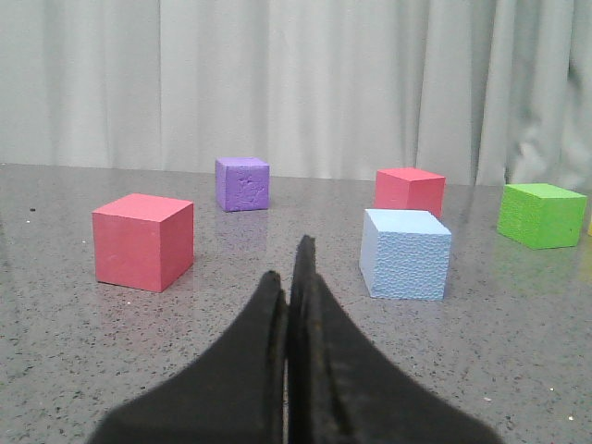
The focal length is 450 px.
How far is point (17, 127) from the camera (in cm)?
77.9
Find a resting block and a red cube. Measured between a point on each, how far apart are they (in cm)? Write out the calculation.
Resting block: at (405, 242), depth ≈ 36.3 cm
Red cube: at (403, 189), depth ≈ 54.3 cm
Offset across the image ≈ 6.3 cm
Depth offset = 54.3 - 36.3 = 18.0 cm
Straight-line distance = sqrt(offset across the image^2 + depth offset^2) = sqrt(6.3^2 + 18.0^2) = 19.1 cm
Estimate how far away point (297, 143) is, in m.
0.786
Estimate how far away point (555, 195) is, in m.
0.503
